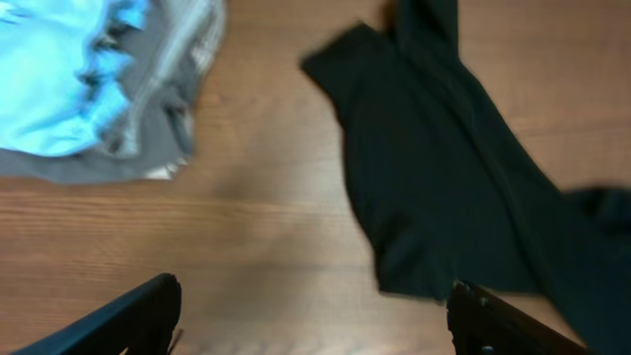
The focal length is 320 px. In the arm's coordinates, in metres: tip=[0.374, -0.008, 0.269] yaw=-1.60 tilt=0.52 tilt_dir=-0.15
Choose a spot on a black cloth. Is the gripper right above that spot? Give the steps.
Black cloth: pixel (465, 216)
Spot straight below the gripper: (297, 222)
Gap right in the image: about 0.201 m
Gap up in the image: about 0.010 m
Image right, in the arm's axes = (cos(yaw), sin(yaw)) = (cos(-1.60), sin(-1.60)) = (-0.029, -1.000)
Image up, in the arm's axes = (-sin(yaw), cos(yaw)) = (1.000, -0.029)
Move = gap right * image right + gap up * image up = 0.201 * (-0.029, -1.000) + 0.010 * (1.000, -0.029) = (0.004, -0.201) m
Target = tip + move = (0.374, -0.008) + (0.004, -0.201) = (0.378, -0.209) m
Length of the move = sqrt(0.004^2 + (-0.201)^2) = 0.201 m
Lined up (within 0.02 m)? 0.201 >= 0.02, so no
